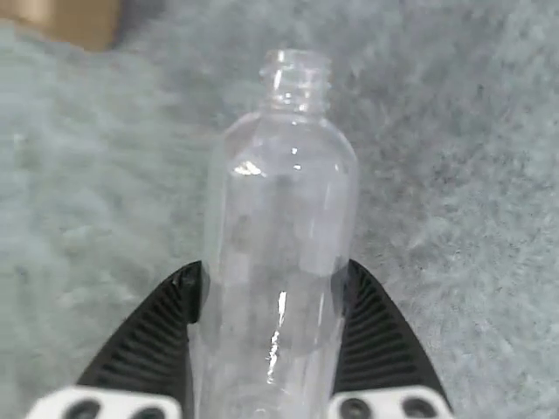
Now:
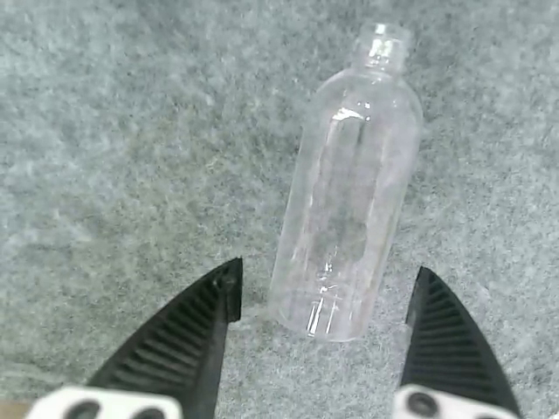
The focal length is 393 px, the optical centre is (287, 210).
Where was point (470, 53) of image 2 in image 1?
[501, 121]
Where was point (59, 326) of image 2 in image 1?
hidden
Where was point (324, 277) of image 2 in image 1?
hidden
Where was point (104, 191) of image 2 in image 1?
[148, 251]
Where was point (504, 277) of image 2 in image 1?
[530, 331]
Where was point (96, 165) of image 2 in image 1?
[142, 229]
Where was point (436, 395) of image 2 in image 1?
on the gripper
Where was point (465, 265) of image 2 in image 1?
[490, 320]
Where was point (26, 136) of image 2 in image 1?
[81, 204]
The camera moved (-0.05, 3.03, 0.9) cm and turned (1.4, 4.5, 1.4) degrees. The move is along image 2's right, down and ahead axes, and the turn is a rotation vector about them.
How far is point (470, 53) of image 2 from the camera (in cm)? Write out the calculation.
Same point in image 1: (501, 121)
Lens distortion: small
Without the rotation = (501, 121) rotated by (-1.4, -4.5, -1.4) degrees = (460, 130)
Shift in y = 130 - 53 = 77 px
Pixels from centre = 130 - 210 = -80 px
Depth = (focal length * move down - pixels from centre * move ahead) / shift = (393 * 3.03 - (-80) * 0.9) / 77 = (1190.79 - (-72)) / 77 = 1262.79 / 77 = 16.4 cm
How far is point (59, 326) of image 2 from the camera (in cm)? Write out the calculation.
Same point in image 1: hidden, so can't triangulate
Depth by eye: about 16.1 cm
